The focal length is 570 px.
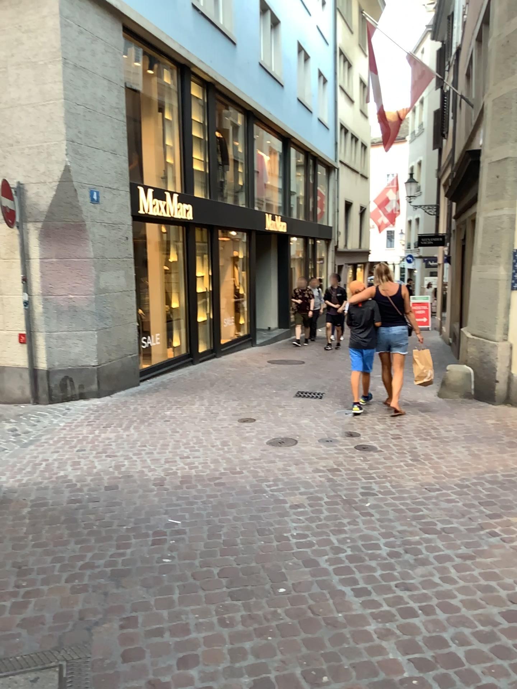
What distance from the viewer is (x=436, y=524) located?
328 cm

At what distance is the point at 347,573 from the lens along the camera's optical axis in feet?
8.96

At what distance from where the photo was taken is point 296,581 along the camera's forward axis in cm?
266

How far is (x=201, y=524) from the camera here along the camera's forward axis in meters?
3.31

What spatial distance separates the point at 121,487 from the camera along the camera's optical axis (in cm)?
394

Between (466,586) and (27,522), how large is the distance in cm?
244

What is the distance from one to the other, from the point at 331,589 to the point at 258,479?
1.56 metres

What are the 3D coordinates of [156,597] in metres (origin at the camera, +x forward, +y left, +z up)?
(2.53, 0.45, -1.15)

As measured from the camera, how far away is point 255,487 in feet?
12.9

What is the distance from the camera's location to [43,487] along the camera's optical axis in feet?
13.0

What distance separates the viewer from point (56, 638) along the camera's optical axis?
225 centimetres

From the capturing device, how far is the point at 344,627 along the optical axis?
2297mm

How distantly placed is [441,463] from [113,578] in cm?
271

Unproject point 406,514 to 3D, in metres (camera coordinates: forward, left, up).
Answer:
(3.44, -0.90, -1.07)

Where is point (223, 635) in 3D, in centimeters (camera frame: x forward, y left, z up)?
(226, 13, -118)
